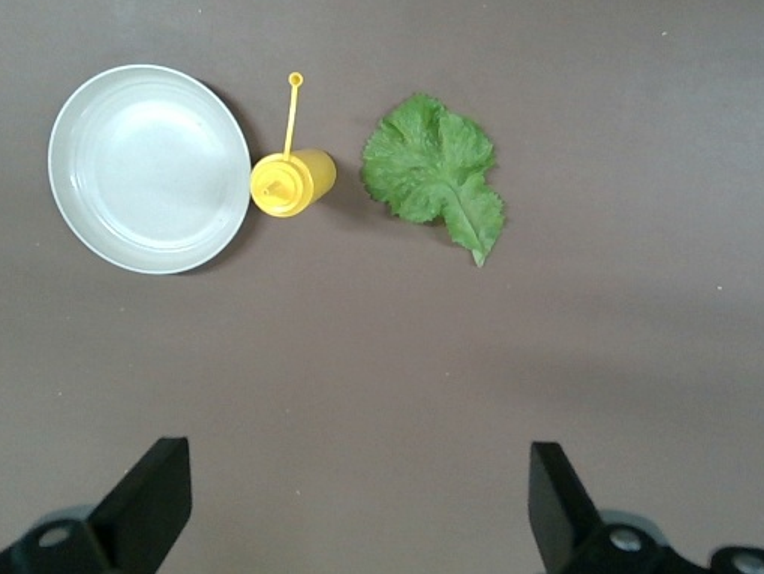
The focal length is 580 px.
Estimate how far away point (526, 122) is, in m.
0.550
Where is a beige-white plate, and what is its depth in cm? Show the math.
Location: (149, 170)
Edges: (148, 65), (148, 274)
Size in the image = 274 - 65 = 209 px
True size: about 19.9 cm
Depth = focal length * true size / size in the image = 580 * 19.9 / 209 = 55.2 cm
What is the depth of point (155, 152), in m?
0.565
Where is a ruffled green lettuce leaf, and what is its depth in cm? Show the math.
Location: (434, 170)
Edges: (374, 132), (503, 211)
Size in the image = sqrt((503 - 374)^2 + (211 - 132)^2) = 151 px
True size: about 14.5 cm
Depth = focal length * true size / size in the image = 580 * 14.5 / 151 = 55.7 cm
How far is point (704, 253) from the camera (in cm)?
56.3
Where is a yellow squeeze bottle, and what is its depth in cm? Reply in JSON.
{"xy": [291, 181], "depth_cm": 41.7}
